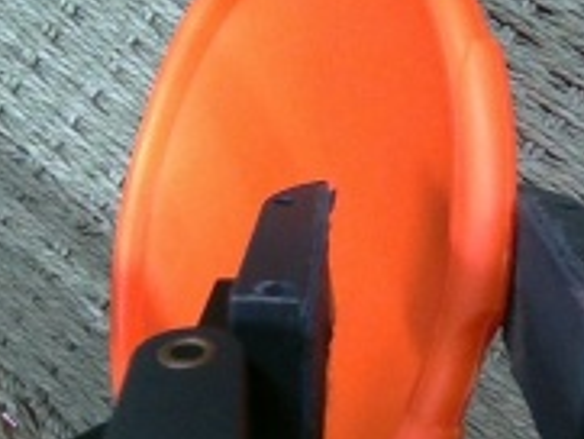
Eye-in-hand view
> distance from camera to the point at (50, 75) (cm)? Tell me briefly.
23.6 cm, roughly.
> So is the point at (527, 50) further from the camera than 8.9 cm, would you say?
Yes.
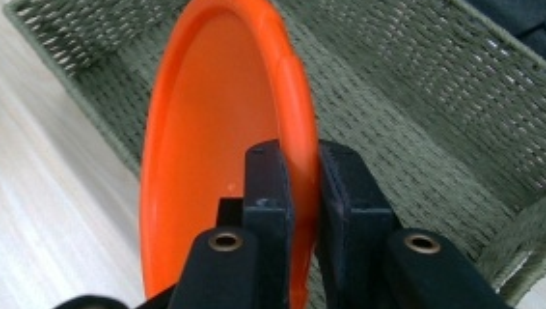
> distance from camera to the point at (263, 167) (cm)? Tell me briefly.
9.2 cm, roughly.
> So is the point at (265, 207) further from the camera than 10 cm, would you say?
No.
